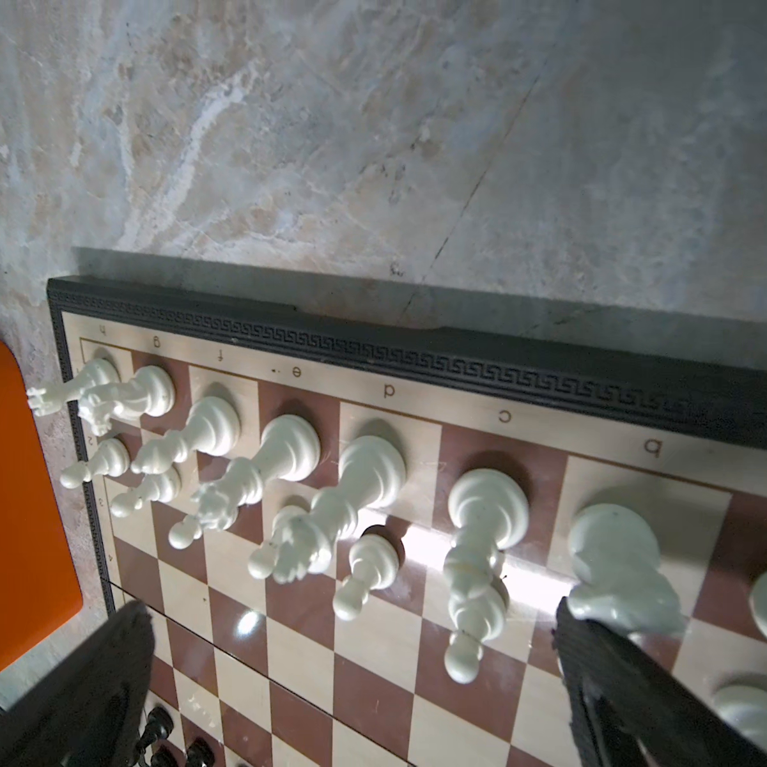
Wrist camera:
Operator: how far ahead of the gripper tips is the board at <766, 470> along its axis
Report lengths in centimetres.
Robot: 0.7
Operator: The board at <766, 470> is the target. How far do I shift sideways and vertically to align, in centimetres? Use signs: + is right and up.
Robot: (8.5, 3.3)
Operator: Camera view: the white pawn at <110, 459> left or right of the gripper?
Robot: left
